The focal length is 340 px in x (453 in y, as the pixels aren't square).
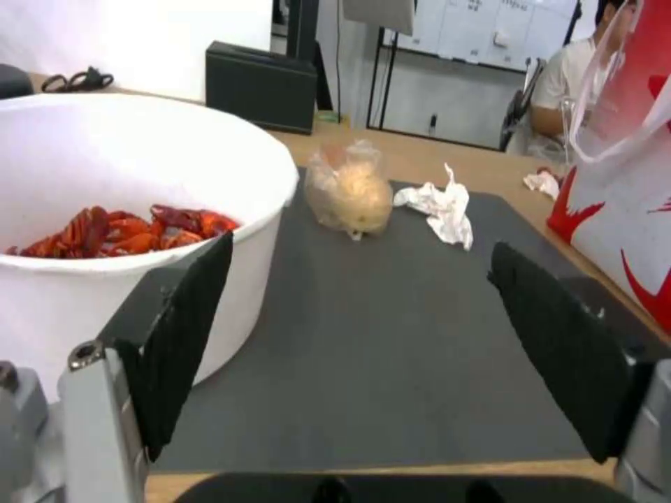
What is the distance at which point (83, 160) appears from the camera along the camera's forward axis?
276mm

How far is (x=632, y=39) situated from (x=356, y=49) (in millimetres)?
2795

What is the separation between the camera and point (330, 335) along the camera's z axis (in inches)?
10.82

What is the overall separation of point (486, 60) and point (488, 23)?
22.1 cm

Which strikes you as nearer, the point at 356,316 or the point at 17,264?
the point at 17,264

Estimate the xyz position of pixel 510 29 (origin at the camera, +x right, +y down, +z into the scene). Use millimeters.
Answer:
(1507, -1450, 2896)

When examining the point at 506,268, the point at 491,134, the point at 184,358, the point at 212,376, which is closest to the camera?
the point at 184,358

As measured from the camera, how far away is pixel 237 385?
22.6 cm

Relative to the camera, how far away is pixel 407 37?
274.2 centimetres

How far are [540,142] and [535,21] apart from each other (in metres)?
1.56

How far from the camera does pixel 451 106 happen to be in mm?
3250

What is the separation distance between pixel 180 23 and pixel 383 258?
1.958 feet

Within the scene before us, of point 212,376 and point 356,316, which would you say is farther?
point 356,316

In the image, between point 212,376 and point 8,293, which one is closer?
point 8,293

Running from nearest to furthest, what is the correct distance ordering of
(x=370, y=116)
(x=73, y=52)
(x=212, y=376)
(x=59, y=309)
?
(x=59, y=309) < (x=212, y=376) < (x=73, y=52) < (x=370, y=116)

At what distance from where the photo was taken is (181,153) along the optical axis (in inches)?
12.01

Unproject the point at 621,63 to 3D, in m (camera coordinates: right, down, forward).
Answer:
(0.308, -0.154, 0.362)

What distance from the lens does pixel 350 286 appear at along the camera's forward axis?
0.33 meters

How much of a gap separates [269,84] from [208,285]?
1.806 feet

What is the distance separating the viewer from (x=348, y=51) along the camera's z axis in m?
2.89

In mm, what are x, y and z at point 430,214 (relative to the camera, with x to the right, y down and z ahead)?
(126, -39, 451)

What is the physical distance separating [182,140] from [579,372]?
313 mm

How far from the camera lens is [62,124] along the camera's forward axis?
26.3 cm
